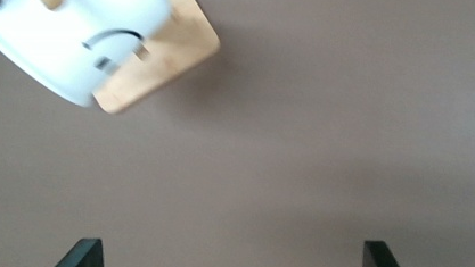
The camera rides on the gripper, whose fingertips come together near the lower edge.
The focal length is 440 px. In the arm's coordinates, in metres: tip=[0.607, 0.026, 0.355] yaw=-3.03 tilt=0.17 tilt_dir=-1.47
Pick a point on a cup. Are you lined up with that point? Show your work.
Cup: at (80, 21)
Going straight down, the gripper lands at: (253, 175)
Gap right in the image ≈ -0.087 m
Gap up in the image ≈ 0.113 m
Image right, in the arm's axes = (cos(yaw), sin(yaw)) = (cos(-3.03), sin(-3.03)) = (-0.994, -0.111)
Image up, in the arm's axes = (-sin(yaw), cos(yaw)) = (0.111, -0.994)
Move = gap right × image right + gap up × image up = -0.087 × (-0.994, -0.111) + 0.113 × (0.111, -0.994) = (0.099, -0.103) m
Target = tip + move = (0.607, 0.026) + (0.099, -0.103) = (0.706, -0.077) m
Distance to move = √(0.099² + (-0.103)²) = 0.143 m
Lined up (within 0.02 m)? 0.143 ≥ 0.02, so no
